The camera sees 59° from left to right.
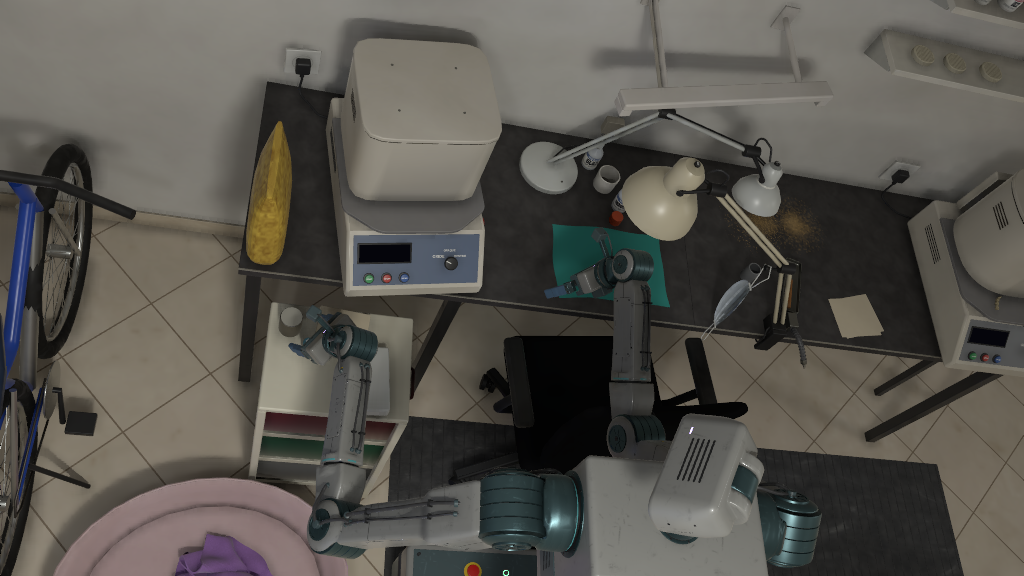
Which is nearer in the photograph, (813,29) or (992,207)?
(813,29)

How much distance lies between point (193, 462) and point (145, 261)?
26.06 inches

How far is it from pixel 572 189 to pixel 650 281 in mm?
320

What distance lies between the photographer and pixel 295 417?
2.140m

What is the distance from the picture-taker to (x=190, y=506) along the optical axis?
243.1 centimetres

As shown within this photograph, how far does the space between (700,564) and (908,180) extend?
177.1 cm

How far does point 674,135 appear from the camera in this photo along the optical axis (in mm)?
2508

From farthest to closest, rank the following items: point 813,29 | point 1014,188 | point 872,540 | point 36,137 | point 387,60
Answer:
1. point 872,540
2. point 36,137
3. point 1014,188
4. point 813,29
5. point 387,60

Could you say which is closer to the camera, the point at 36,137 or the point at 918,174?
the point at 36,137

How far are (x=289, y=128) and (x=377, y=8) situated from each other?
379 millimetres

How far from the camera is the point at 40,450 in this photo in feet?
8.106

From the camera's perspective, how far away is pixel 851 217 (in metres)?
2.658

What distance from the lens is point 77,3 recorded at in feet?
6.771

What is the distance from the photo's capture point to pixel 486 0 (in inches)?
81.46

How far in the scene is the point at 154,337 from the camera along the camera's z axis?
2705 millimetres

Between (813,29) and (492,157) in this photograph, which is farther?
(492,157)

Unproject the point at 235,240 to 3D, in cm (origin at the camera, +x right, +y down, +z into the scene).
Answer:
(-88.7, -15.2, 292.7)

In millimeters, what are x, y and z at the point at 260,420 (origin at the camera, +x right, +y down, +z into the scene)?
(-576, 303, 2087)

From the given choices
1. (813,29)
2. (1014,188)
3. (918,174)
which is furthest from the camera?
(918,174)

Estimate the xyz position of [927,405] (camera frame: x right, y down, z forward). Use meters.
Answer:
(1.360, 0.385, 2.986)

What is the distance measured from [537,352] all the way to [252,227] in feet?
2.991

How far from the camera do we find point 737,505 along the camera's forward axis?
47.38 inches

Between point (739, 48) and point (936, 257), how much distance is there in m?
0.874
